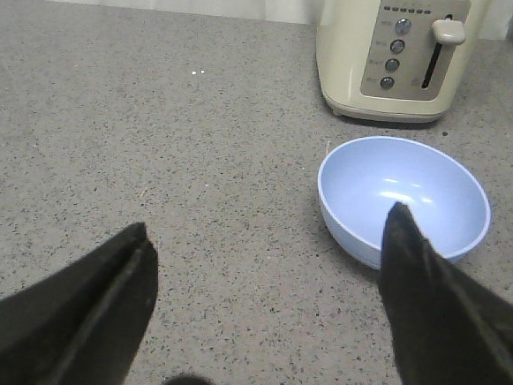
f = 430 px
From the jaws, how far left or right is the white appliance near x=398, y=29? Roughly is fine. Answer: 12 cm to the right
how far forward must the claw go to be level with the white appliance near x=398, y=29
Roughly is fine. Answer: approximately 34 cm
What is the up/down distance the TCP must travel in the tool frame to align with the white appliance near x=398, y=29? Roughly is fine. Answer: 4 cm up
